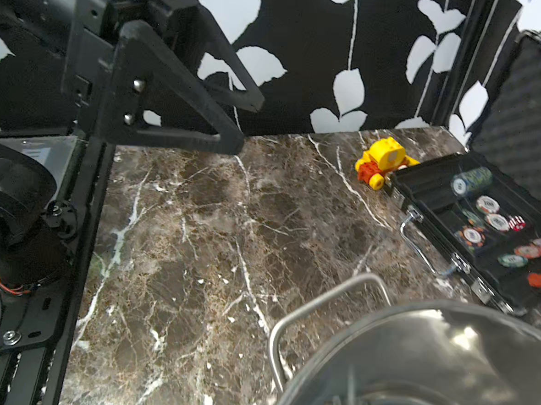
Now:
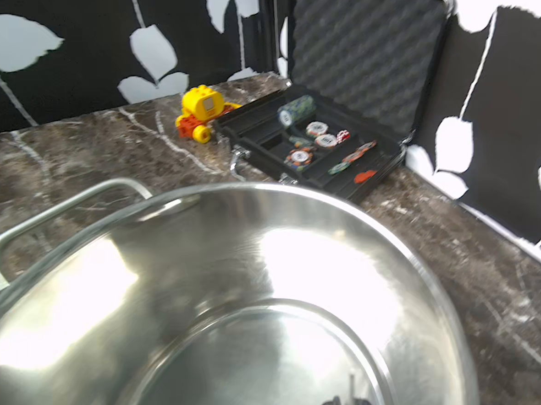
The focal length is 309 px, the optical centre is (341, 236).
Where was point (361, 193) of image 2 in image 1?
[534, 299]
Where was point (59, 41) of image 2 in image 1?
[283, 72]
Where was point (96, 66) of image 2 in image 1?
[301, 95]
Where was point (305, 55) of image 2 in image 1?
[496, 128]
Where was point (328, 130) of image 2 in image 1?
[500, 210]
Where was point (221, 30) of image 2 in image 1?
[411, 81]
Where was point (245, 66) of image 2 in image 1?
[417, 115]
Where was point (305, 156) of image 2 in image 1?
[478, 237]
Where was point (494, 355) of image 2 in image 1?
out of view
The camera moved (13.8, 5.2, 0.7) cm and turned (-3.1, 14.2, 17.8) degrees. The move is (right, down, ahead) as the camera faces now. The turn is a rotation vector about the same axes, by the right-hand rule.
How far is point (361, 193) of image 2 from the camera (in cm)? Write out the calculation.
Match in image 1: (534, 299)
Lens distortion: small
Without the rotation = (534, 299) rotated by (3.1, -14.2, -17.8) degrees = (447, 232)
Disparity in x = 447 − 361 = 86 px
Pixels from centre = 447 − 341 = 106 px
Depth = (focal length × move right − pixels from centre × move ahead) / disparity = (309 × 13.8 − 106 × 0.7) / 86 = (4264.2 − 74.2) / 86 = 4190 / 86 = 48.7 cm
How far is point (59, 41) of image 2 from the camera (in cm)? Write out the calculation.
Match in image 1: (283, 72)
Lens distortion: small, but non-square pixels can throw off triangulation
Estimated depth ≈ 53.3 cm
